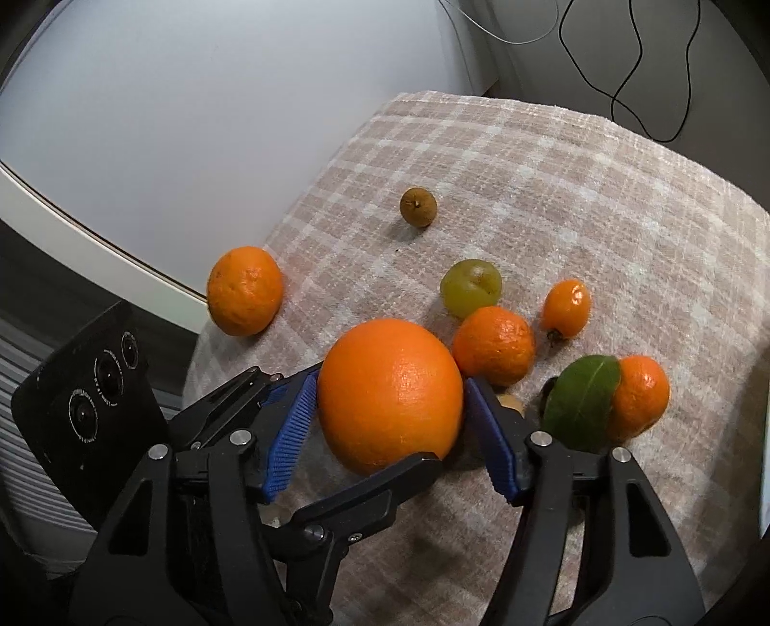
Approaching the brown longan seen at column 417, row 206 to sweep it apart from the mandarin seen at column 244, row 290: come at it from the right or left, in camera terms?
Left.

Were the mandarin seen at column 244, row 290 exchanged with an item placed at the very middle of the picture, in which direction, right or left, would the item be carried?
Left.

If a gripper is opened to exactly fit the mandarin seen at column 244, row 290 and then used on the kumquat seen at column 567, row 308, would the opening be too wide or too narrow?
Too wide.

Reading the image from left to right, which do you come to first, the kumquat seen at column 567, row 308 or the large orange seen at column 391, row 393?
The large orange.

In image coordinates where x increases rightward, what sign, negative or positive, does the horizontal displacement from the brown longan seen at column 417, row 206 to the kumquat seen at column 567, row 308 have?
Positive.

Two boxes are each made to snugly fit one item, the kumquat seen at column 567, row 308 or the mandarin seen at column 244, row 290. Which box is made for the mandarin seen at column 244, row 290, the bigger box or the smaller box?
The bigger box.

